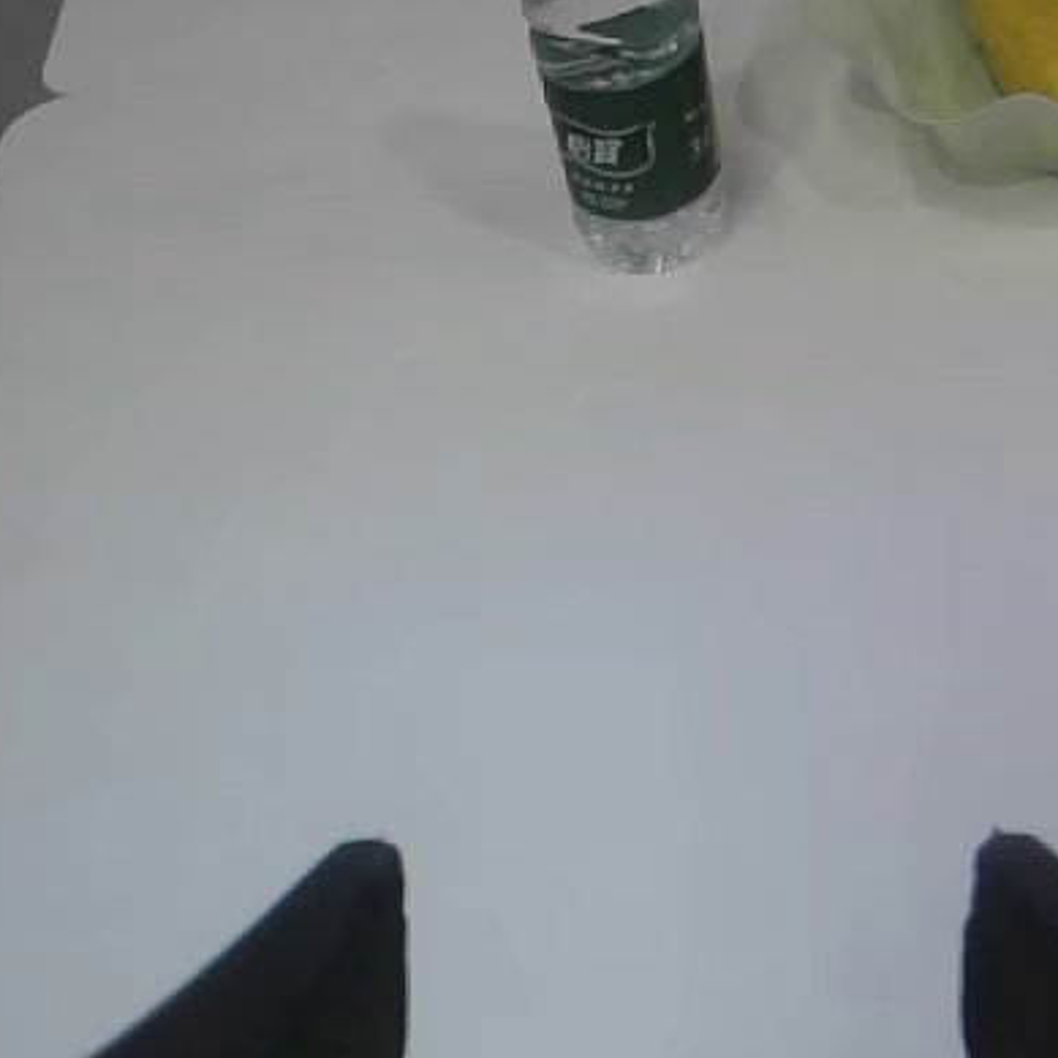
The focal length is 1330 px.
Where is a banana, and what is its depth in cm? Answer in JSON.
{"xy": [1045, 47], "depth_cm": 51.0}
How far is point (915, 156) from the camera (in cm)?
53.6
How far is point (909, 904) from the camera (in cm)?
34.7
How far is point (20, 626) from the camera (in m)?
0.452
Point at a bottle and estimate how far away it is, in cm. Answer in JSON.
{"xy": [616, 39], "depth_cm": 44.1}
